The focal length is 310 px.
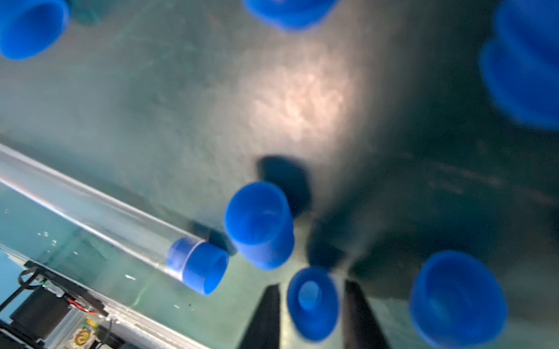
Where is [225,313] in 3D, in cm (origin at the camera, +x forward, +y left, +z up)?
(20.4, 3.1, -7.6)

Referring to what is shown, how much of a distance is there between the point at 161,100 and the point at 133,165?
4.5cm

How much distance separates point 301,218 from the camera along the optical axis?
0.086m

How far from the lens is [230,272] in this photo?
14.8 cm

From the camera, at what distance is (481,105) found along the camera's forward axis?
0.137 feet

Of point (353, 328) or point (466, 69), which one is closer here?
point (466, 69)

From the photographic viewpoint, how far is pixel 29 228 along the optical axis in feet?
1.136

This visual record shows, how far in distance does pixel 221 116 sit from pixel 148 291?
0.250 m

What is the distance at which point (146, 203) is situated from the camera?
136 millimetres

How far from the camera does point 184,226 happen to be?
133mm

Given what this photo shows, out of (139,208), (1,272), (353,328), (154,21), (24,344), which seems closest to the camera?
(154,21)

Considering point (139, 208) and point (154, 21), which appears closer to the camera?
point (154, 21)

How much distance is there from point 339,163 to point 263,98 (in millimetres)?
20

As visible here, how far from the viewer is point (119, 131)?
0.100 meters

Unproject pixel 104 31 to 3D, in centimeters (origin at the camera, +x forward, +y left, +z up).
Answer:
(6.9, 3.9, 3.0)

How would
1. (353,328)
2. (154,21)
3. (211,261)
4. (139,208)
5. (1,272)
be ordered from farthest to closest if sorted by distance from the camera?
(1,272) → (139,208) → (211,261) → (353,328) → (154,21)

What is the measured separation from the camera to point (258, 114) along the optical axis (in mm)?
65

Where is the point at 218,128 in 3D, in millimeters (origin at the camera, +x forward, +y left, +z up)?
(76, 15, 11)

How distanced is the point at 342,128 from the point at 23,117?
0.137 metres

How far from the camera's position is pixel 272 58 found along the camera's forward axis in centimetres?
5.4

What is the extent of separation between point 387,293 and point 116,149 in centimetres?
9.9

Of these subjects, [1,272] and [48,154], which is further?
[1,272]
